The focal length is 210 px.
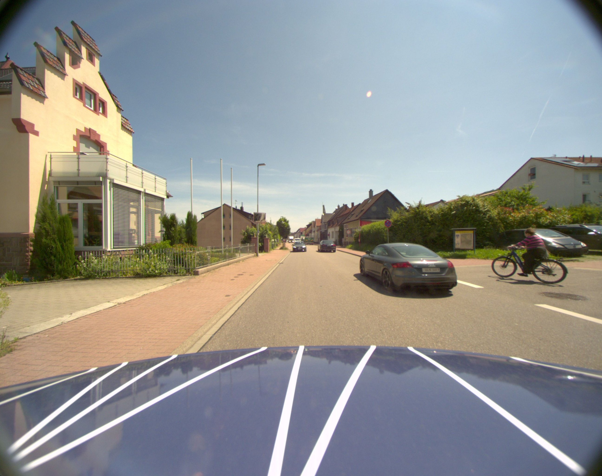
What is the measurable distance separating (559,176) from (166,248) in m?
49.4

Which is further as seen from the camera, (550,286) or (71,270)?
(71,270)

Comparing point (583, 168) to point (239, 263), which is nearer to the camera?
point (239, 263)

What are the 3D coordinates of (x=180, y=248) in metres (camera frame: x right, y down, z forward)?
(-5.84, 0.37, 10.19)

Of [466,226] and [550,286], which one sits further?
[466,226]

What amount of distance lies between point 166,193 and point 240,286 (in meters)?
10.6

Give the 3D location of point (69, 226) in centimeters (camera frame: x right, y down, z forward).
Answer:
(-976, -59, 886)

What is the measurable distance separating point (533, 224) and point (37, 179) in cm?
2849

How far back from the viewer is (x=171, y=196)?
1926 cm

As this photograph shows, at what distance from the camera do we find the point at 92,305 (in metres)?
5.39

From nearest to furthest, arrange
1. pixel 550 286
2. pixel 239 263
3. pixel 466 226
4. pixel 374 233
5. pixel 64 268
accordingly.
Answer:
pixel 550 286
pixel 64 268
pixel 239 263
pixel 466 226
pixel 374 233

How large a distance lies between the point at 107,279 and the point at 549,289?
15789 millimetres

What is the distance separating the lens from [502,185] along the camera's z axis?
3944 centimetres

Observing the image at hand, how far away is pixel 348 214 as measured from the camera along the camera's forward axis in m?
48.3

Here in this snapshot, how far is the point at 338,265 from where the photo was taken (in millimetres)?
13216

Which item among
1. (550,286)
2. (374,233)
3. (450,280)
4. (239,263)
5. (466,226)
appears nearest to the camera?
(450,280)

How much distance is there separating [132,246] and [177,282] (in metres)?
8.10

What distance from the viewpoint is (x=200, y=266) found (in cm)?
992

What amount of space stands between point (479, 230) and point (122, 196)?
2319 cm

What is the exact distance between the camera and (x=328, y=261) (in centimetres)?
1514

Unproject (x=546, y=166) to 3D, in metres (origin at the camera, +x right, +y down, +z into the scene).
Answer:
(37.48, -11.33, 32.42)

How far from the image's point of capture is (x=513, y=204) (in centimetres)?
1933

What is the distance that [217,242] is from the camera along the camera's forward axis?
50.6 metres
